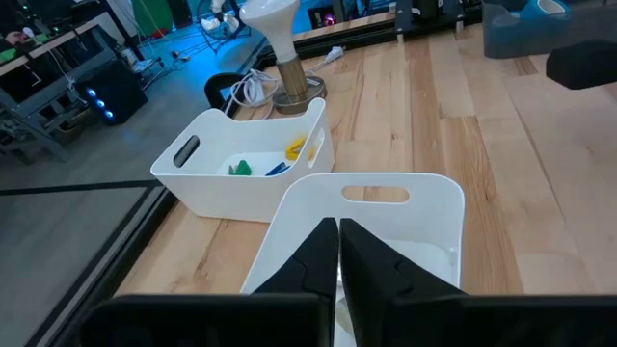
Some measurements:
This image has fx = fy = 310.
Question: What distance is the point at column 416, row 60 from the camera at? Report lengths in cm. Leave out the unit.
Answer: 54.4

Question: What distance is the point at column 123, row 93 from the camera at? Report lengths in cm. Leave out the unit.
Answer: 318.5

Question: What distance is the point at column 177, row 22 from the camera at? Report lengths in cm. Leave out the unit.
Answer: 472.5

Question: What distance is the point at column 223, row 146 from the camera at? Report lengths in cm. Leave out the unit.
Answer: 46.5

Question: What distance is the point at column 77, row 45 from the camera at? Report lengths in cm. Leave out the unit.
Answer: 311.2

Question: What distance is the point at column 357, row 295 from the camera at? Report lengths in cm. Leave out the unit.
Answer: 8.2

